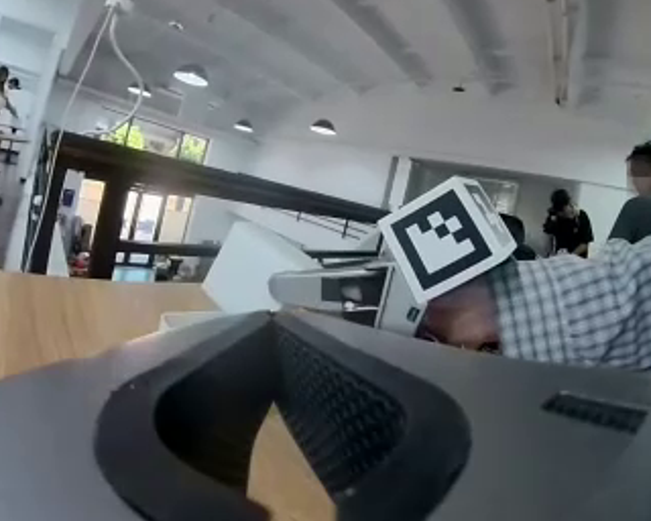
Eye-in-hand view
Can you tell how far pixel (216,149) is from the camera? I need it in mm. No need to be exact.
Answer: ~5641 millimetres
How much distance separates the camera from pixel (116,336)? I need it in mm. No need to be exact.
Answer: ~397 millimetres
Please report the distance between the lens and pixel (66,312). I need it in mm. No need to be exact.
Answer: ~386 millimetres
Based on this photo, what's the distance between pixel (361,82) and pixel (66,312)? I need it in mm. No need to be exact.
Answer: ~6103 millimetres
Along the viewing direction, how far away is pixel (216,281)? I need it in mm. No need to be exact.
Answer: ~336 millimetres
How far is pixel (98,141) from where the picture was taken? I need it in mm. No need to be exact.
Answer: ~527 millimetres
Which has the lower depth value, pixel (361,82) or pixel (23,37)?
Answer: pixel (23,37)
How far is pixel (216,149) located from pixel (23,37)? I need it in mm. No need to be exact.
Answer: ~4026 millimetres
